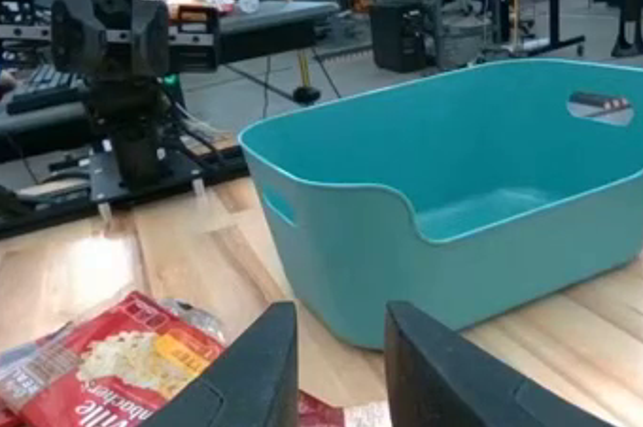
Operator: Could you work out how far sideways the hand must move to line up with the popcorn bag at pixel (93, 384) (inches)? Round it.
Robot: 5 inches left
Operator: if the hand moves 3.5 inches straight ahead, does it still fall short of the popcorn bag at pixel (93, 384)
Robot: Yes
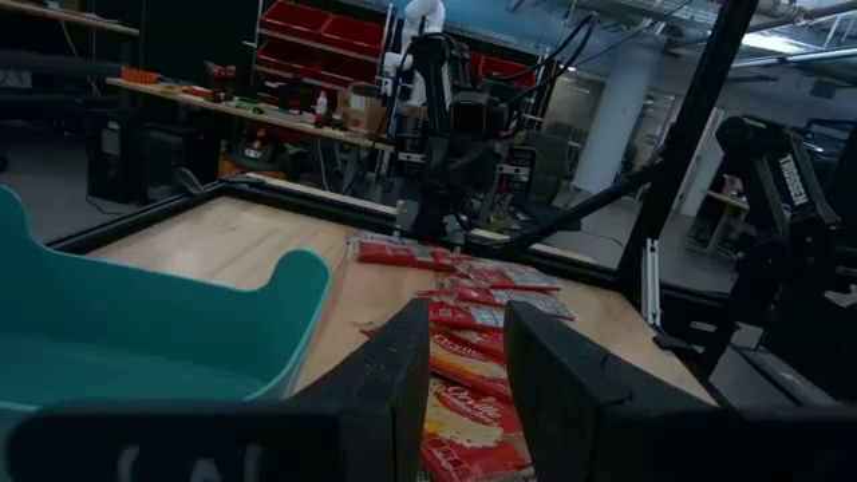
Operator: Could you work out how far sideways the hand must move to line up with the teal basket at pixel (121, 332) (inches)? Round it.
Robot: 10 inches left
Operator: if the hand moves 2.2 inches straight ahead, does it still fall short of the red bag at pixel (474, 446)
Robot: Yes
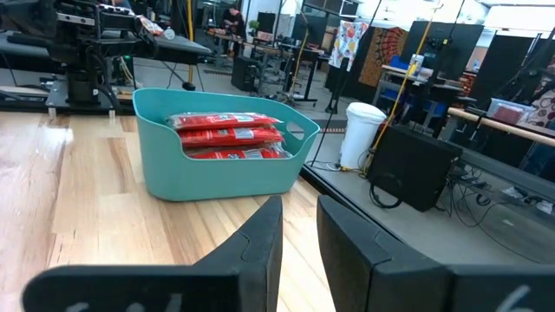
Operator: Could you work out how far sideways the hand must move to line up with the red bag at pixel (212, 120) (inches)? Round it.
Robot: 4 inches left
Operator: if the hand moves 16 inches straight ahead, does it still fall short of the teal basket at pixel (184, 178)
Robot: No
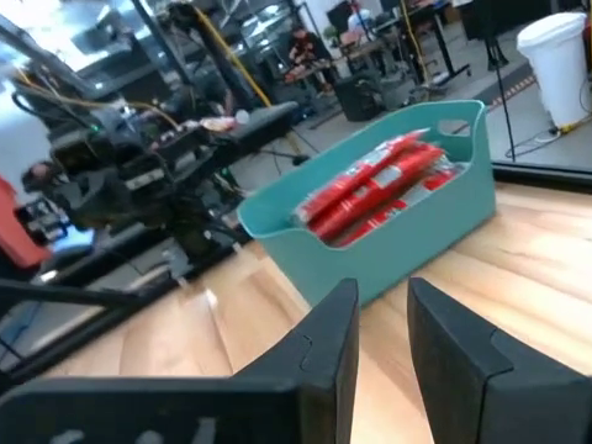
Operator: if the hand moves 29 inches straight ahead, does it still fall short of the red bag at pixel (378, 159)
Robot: No
